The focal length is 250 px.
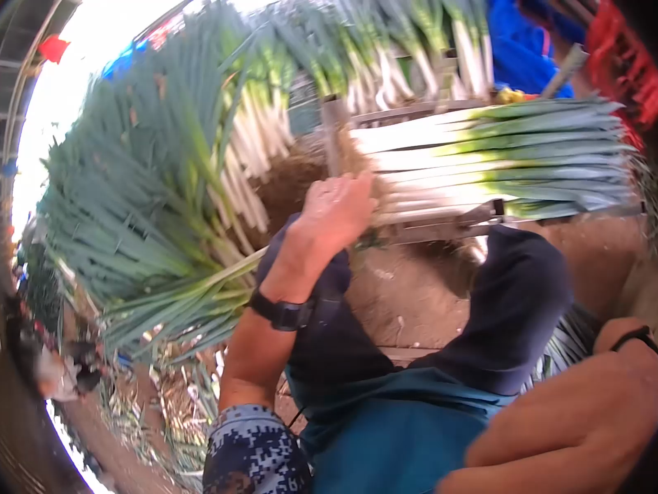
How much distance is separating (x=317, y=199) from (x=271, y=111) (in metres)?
0.694

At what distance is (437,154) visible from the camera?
1.683ft

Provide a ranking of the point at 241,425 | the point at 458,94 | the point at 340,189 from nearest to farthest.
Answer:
the point at 241,425
the point at 340,189
the point at 458,94

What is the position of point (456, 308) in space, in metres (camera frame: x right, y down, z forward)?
(0.397, 0.188, 0.697)

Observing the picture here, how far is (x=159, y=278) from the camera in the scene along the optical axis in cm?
71.8

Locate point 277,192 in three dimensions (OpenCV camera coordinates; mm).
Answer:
(-169, -181, 815)

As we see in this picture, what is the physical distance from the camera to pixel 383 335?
0.755 metres

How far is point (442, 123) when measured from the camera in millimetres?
503

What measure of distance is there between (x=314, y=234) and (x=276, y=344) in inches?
5.48

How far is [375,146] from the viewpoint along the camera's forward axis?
1.844 feet

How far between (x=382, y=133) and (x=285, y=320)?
49.0 centimetres

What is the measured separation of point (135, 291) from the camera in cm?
70.9

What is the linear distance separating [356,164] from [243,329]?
1.340ft

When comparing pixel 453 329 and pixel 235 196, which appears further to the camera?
pixel 235 196

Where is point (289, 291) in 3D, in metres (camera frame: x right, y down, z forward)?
(-0.042, 0.049, 0.272)

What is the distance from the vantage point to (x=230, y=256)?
2.741ft

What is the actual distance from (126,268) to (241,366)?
0.717m

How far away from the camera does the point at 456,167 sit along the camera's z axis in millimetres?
500

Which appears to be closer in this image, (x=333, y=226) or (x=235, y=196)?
(x=333, y=226)

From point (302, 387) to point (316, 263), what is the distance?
0.813ft

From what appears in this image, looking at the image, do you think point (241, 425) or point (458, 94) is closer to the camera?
point (241, 425)

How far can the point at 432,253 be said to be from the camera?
0.704m

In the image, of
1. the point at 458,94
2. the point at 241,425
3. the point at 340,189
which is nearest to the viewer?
the point at 241,425
